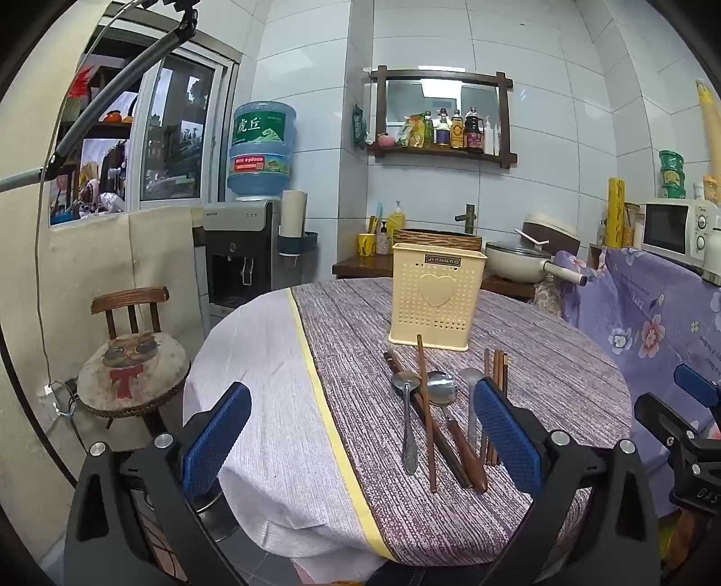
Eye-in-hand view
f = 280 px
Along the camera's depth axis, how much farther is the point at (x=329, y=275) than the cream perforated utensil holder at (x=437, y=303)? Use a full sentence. Along the optical axis, the point at (x=329, y=275) is offset behind the cream perforated utensil holder at (x=437, y=303) by 75.4 centimetres.
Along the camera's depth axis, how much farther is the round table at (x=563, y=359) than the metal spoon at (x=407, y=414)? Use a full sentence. Along the optical axis, the round table at (x=563, y=359) is offset behind the metal spoon at (x=407, y=414) by 11.5 centimetres.
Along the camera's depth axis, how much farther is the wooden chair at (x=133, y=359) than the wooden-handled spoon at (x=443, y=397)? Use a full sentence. Along the optical axis, the wooden chair at (x=133, y=359) is offset behind the wooden-handled spoon at (x=443, y=397) by 18.4 centimetres.
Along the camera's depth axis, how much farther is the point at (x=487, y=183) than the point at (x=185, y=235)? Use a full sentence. Along the optical axis, the point at (x=487, y=183) is offset behind the point at (x=185, y=235) by 31.9 centimetres.
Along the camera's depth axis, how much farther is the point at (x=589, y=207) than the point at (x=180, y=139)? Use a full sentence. Along the optical axis, the point at (x=589, y=207) is offset behind the point at (x=180, y=139) by 24.3 centimetres.
